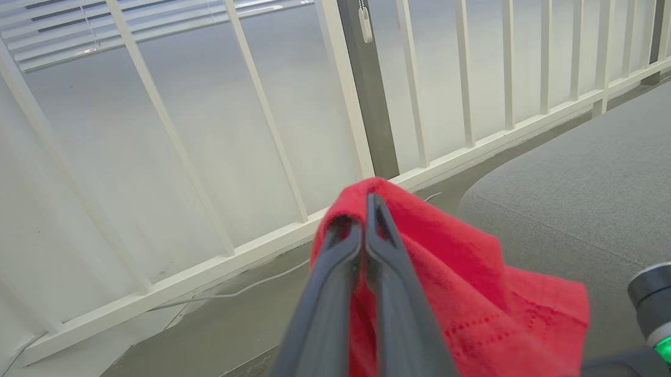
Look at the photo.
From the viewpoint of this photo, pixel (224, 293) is ninety-one centimetres away.
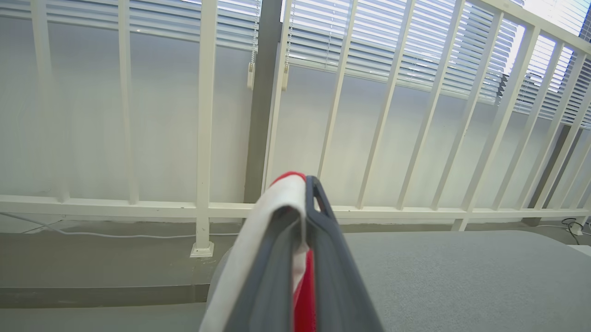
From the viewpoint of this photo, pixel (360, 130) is one hundred three centimetres away.
